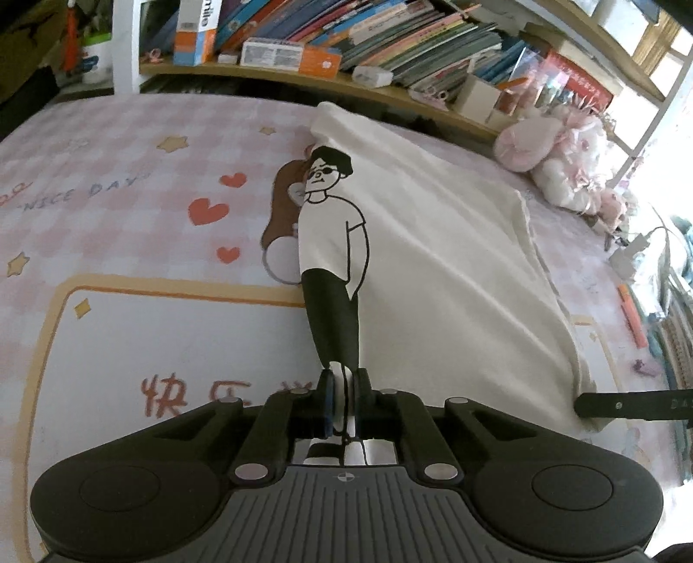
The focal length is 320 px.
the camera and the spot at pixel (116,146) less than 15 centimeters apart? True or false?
false
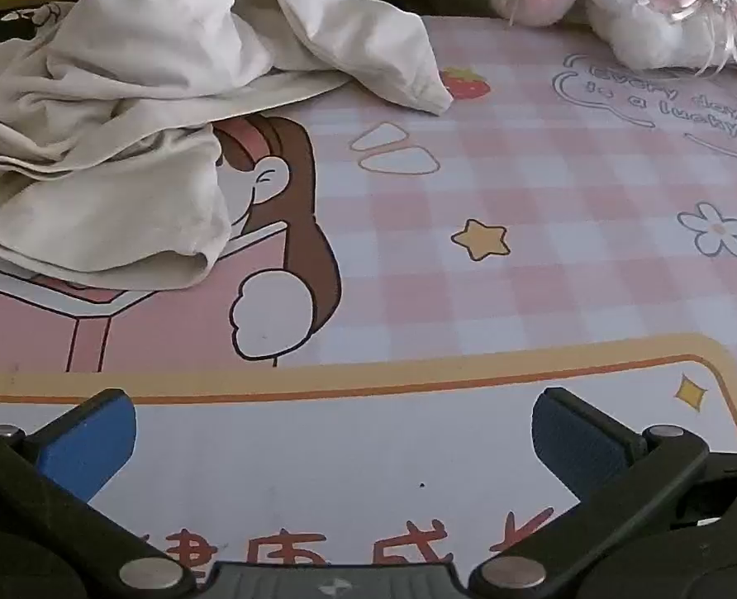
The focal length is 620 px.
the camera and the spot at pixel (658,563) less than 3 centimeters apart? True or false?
false
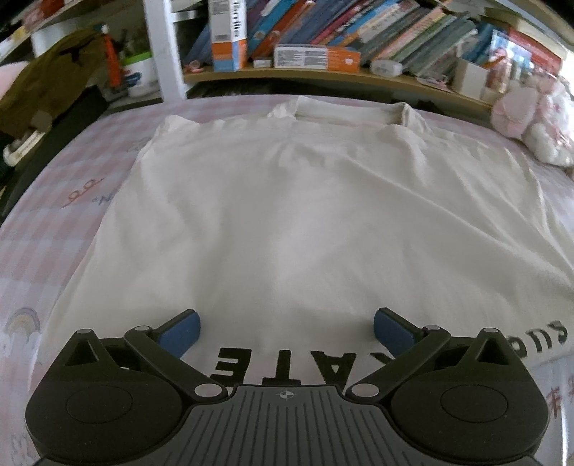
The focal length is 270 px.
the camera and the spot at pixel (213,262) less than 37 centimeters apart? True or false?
true
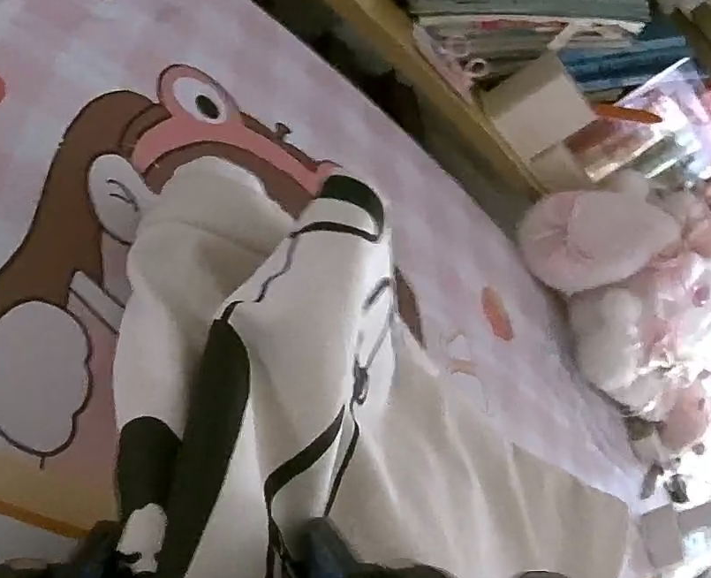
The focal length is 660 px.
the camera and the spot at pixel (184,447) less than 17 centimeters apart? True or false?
true
